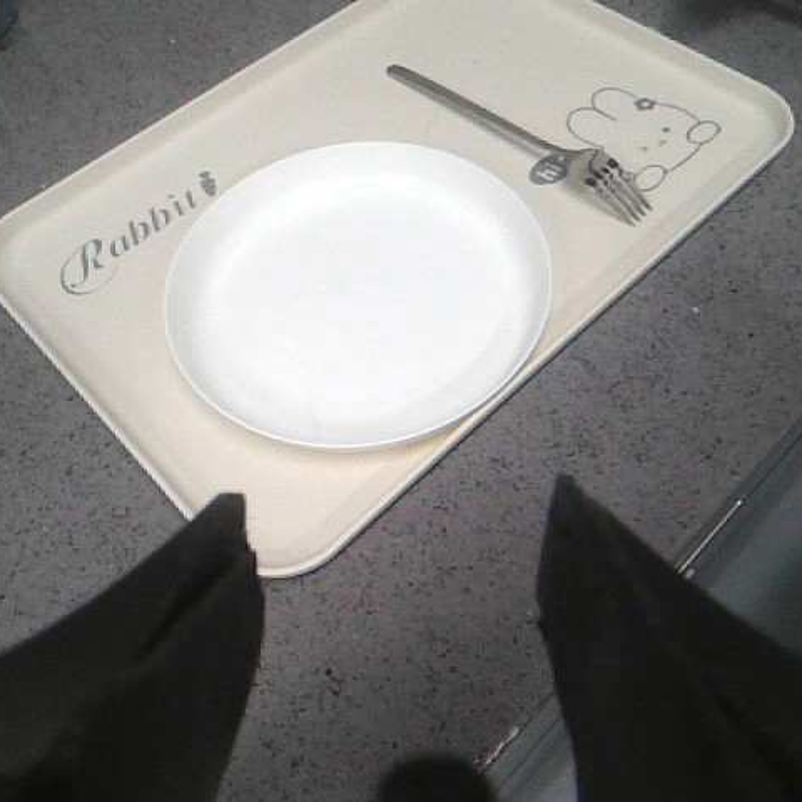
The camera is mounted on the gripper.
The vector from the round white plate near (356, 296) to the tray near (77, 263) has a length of 152 mm.
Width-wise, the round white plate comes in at 181 mm.
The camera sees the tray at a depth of 431 mm.
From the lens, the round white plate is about 402 mm away.
